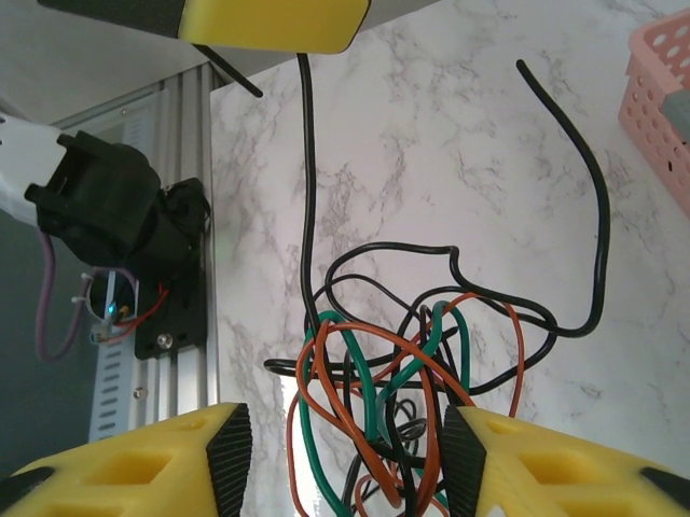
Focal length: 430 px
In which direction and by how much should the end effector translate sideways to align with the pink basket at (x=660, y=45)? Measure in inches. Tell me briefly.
Around 9.0 inches right.
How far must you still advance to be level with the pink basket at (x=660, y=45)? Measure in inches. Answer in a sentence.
I'd say 11.0 inches.
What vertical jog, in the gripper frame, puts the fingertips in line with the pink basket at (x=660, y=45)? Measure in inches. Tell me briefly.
Target offset 3.1 inches up.
